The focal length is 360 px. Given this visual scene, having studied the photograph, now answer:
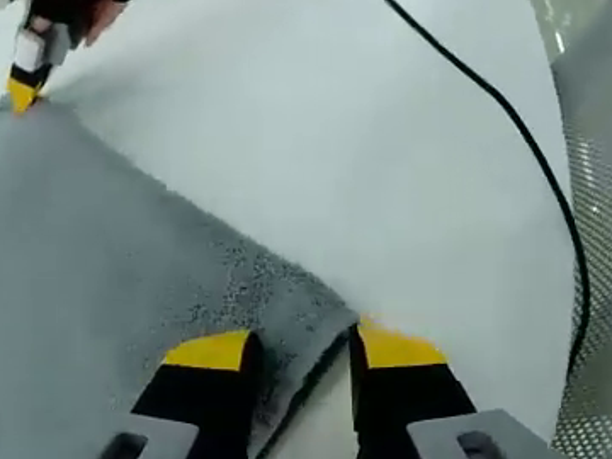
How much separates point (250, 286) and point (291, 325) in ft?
0.076

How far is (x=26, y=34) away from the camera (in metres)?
0.166

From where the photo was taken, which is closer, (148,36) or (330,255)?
(330,255)

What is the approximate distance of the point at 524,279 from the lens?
137 millimetres

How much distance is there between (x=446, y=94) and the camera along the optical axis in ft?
0.694

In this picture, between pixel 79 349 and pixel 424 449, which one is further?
pixel 79 349

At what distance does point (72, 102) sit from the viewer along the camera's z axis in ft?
0.778

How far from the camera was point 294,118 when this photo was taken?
20.4cm

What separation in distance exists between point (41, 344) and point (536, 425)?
0.675 feet

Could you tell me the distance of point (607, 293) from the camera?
12.0 centimetres

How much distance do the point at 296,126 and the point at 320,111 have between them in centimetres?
1.9

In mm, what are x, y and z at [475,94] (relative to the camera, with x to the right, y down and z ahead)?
(114, -87, 210)

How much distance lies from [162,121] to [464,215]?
187 mm

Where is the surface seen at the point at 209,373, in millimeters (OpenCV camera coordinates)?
(-25, 39, 88)

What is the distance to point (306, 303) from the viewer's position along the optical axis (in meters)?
0.131

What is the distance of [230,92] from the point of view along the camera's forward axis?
0.736 feet

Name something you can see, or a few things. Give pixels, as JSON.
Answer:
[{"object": "gray towel", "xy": [7, 300]}, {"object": "black cable", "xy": [514, 114]}]

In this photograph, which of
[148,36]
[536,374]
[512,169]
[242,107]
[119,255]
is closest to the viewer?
[536,374]
